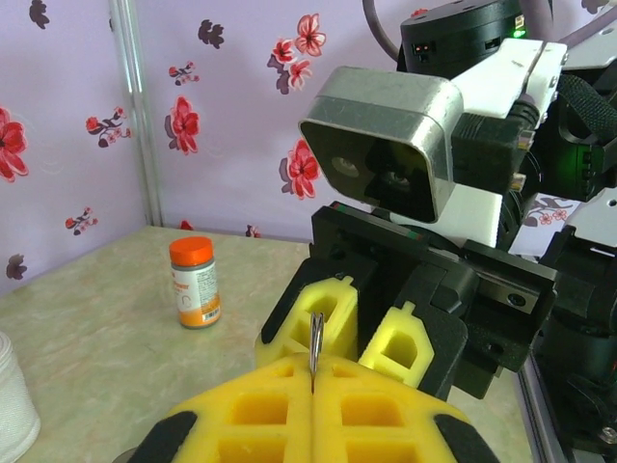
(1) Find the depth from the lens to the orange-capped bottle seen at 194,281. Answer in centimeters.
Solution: around 45.8 cm
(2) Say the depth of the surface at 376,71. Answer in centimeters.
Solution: around 10.6 cm
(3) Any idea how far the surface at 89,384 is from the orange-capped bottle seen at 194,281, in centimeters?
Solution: around 15.0 cm
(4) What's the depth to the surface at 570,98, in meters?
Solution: around 0.201 m
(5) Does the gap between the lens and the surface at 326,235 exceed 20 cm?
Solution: nope
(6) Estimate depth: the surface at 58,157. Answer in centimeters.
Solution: around 66.1 cm
